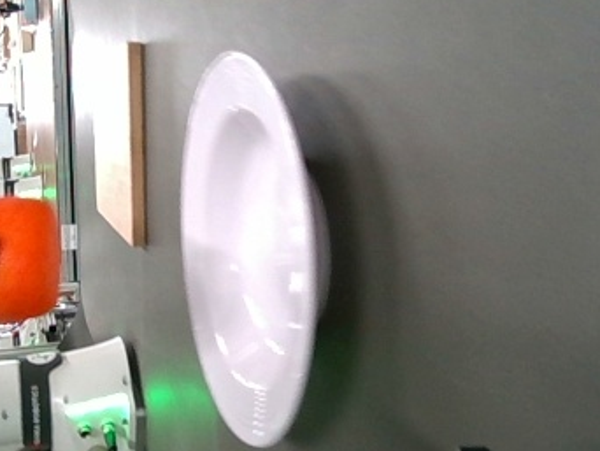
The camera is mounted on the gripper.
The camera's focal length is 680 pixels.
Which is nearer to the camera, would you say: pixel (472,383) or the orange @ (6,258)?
pixel (472,383)

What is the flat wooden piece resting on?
the grey table surface

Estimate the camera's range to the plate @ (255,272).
roughly 0.420 meters

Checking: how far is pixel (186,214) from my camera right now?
roughly 0.477 meters

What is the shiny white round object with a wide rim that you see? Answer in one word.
plate

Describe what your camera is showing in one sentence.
A deep white plate sits on a grey table near a flat wooden piece, with a bright orange round object, a white device lit by a green light and a cluttered background at the edge of the view, and the whole image is turned sideways.

